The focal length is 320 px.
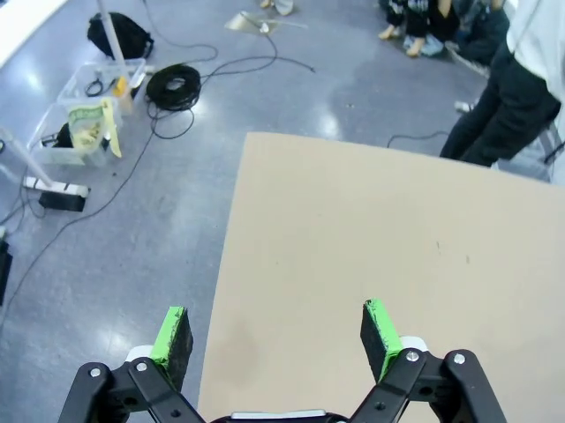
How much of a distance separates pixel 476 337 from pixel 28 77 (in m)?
3.239

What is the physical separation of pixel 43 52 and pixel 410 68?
320.2 cm

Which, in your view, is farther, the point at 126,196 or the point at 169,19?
the point at 169,19

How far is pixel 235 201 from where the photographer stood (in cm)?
46.9

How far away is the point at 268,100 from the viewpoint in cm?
175.1

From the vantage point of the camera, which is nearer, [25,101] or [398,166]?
[398,166]

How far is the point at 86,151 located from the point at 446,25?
100.68 inches

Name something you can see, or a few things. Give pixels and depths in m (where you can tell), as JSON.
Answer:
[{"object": "cable coil", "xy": [174, 85]}, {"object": "tan table", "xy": [397, 265], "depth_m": 0.437}]

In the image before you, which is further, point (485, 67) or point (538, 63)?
point (485, 67)

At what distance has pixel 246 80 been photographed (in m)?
1.821

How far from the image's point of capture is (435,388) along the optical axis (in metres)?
0.089

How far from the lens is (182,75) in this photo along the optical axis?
5.963 feet

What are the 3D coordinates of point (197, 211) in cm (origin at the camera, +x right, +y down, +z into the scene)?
(-39.0, -1.6, 142.4)

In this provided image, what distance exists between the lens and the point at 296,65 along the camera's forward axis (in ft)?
6.247

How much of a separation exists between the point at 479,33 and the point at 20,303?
3481 millimetres

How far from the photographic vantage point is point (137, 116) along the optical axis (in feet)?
5.486

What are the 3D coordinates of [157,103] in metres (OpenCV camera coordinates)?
(-0.731, -0.654, 1.694)

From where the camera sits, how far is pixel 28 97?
1837 mm
